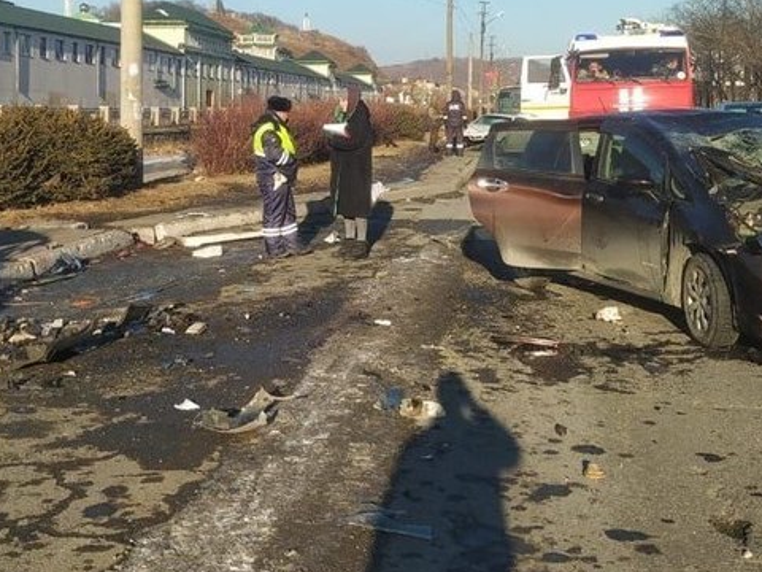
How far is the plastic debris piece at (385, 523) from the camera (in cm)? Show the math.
Edge pixels: (351, 516), (433, 535)
Real size: about 34.1 cm
Size in pixels = sqrt((433 - 351)^2 + (535 - 516)^2) = 84 px
Focal length: about 1040 px
Depth = focal length * real size / size in pixels = 1040 * 34.1 / 84 = 422.2 cm
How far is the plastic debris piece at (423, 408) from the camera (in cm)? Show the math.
Edge pixels: (399, 405), (442, 413)
Real size: about 24.0 cm
Size in pixels = sqrt((442 - 399)^2 + (413 - 405)^2) = 44 px
Depth = focal length * real size / size in pixels = 1040 * 24.0 / 44 = 567.3 cm
